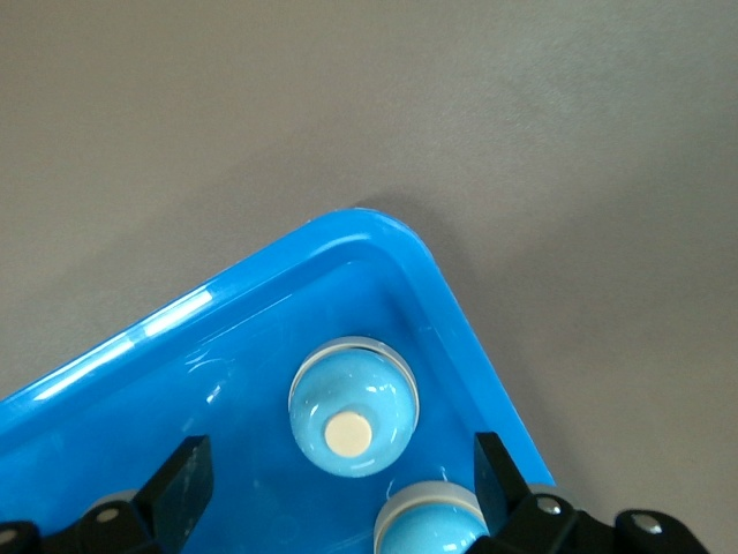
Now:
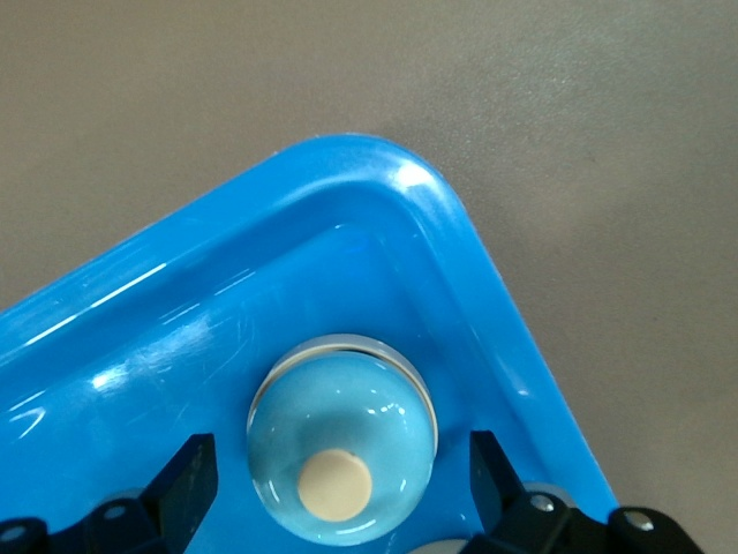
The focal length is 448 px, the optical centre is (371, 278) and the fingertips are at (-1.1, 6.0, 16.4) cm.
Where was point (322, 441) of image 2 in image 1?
[339, 407]
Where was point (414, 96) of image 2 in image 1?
[400, 170]
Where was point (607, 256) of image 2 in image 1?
[540, 281]
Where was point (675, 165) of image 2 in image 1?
[588, 217]
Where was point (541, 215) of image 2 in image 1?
[493, 252]
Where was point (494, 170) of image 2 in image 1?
[459, 221]
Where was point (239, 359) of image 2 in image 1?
[282, 353]
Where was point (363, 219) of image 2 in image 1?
[366, 260]
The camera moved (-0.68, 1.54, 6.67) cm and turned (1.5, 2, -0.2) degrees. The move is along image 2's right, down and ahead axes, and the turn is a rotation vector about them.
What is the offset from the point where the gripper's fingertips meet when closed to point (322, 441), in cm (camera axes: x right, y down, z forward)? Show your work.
Same point in image 1: (339, 407)
Lens distortion: small
Without the rotation = (339, 407) rotated by (-1.5, -2, 0.2) degrees = (322, 420)
Shift in y = 420 − 441 = -21 px
Pixels from centre = 420 − 278 = 142 px
Depth = (focal length × move down − pixels from centre × move ahead) ÷ shift = (448 × 1.54 − 142 × 6.67) ÷ (-21) = (689.92 − 947.14) ÷ (-21) = -257.22 ÷ (-21) = 12.2 cm
Right of the camera = (x − centre x) × depth ÷ focal length = (322 − 371) × 12.2 ÷ 448 = -1.3 cm
Down from the camera = (y − centre y) × depth ÷ focal length = (441 − 278) × 12.2 ÷ 448 = 4.4 cm
From the fingertips = (right, down, depth) − fingertips = (-1.3, 4.4, 12.2) − (-1.1, 6.0, 16.4) = (-0.2, -1.6, -4.2) cm
Between the fingers? no
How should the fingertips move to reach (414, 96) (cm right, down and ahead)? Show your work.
Same point in image 1: (400, 170)
Lens distortion: small
Without the rotation = (400, 170) rotated by (-1.5, -2, 0.2) degrees = (385, 183)
Shift in y = 183 − 96 = 87 px
Pixels from centre = 183 − 278 = -95 px
Depth = (focal length × move down − pixels from centre × move ahead) ÷ shift = (448 × 1.54 − (-95) × 6.67) ÷ 87 = (689.92 − (-633.65)) ÷ 87 = 1323.57 ÷ 87 = 15.2 cm
Right of the camera = (x − centre x) × depth ÷ focal length = (414 − 371) × 15.2 ÷ 448 = 1.5 cm
Down from the camera = (y − centre y) × depth ÷ focal length = (96 − 278) × 15.2 ÷ 448 = -6.2 cm
From the fingertips = (right, down, depth) − fingertips = (1.5, -6.2, 15.2) − (-1.1, 6.0, 16.4) = (2.6, -12.2, -1.2) cm
Between the fingers? no
